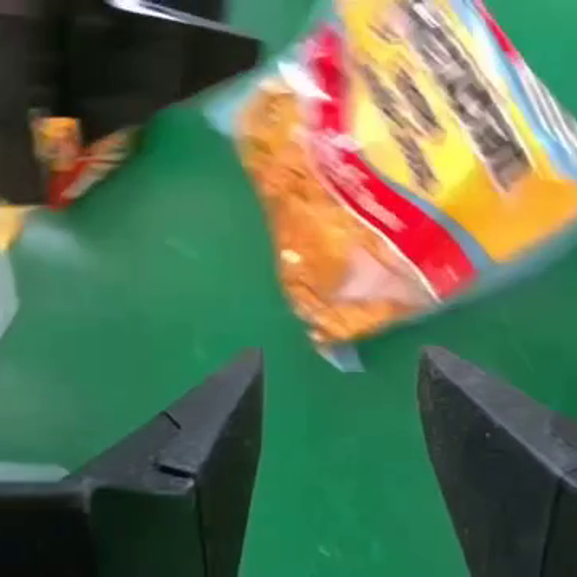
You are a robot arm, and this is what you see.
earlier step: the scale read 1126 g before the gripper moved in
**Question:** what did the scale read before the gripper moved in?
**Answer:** 1126 g

**Question:** L/R offset to the packet seen at x=436, y=177 from the tips (mm)? Digits only. Use signs: + is right.
**Answer:** 32

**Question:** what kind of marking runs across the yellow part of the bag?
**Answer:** dark printed lettering, too blurry to read

**Question:** How far ahead along the tool axis is the packet seen at x=436, y=177 from the TCP (mm)? Digits only.
**Answer:** 73

**Question:** Vertically, in the tool's frame, how far is it from the tool tip's line to the packet seen at x=436, y=177 (mm)? Digits only. Use signs: + is up.
**Answer:** 31

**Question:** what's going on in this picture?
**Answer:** a blurry view past two dark gripper fingers shows a colourful plastic packet on a green surface, with some dark and orange items at the left edge.

